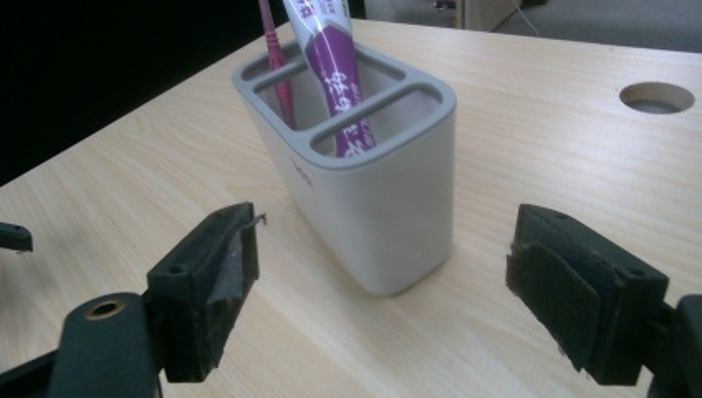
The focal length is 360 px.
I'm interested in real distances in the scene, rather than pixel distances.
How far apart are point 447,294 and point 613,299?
16.2cm

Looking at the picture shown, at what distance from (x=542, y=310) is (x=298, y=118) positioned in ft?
0.643

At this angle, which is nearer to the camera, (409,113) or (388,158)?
(388,158)

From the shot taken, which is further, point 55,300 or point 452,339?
point 55,300

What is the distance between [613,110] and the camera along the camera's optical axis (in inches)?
11.84

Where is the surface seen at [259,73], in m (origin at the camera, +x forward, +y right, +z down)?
(0.246, -0.062, -0.085)

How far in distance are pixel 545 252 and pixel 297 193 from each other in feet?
0.651

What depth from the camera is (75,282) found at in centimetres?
29.5

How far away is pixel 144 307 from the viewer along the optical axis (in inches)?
2.51

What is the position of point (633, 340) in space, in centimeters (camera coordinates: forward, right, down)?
(6.6, 5.2, 2.6)

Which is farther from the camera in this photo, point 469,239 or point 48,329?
point 48,329

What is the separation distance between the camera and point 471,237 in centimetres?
24.4

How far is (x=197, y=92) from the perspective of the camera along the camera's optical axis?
500 mm

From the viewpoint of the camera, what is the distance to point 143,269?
0.289 meters

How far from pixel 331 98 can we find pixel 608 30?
186.4 cm

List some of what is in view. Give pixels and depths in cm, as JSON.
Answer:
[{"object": "pink toothbrush", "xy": [274, 63], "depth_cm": 24.0}, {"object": "purple-and-white toothpaste tube", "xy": [326, 67], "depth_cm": 20.1}]

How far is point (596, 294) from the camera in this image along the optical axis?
0.068 m

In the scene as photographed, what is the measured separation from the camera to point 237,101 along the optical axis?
45.5 cm
